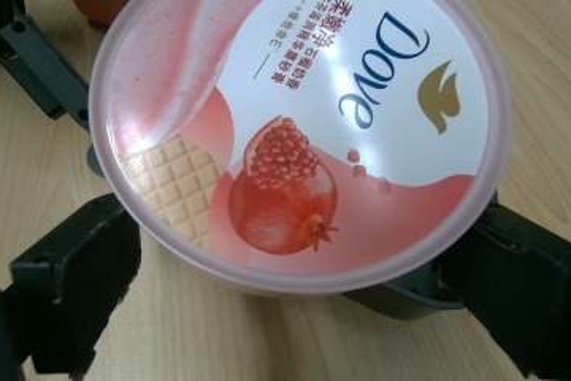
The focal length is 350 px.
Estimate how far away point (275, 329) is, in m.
0.17
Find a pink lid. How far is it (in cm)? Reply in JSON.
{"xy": [302, 118], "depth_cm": 6.8}
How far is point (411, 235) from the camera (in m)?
0.06
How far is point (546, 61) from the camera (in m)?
0.26
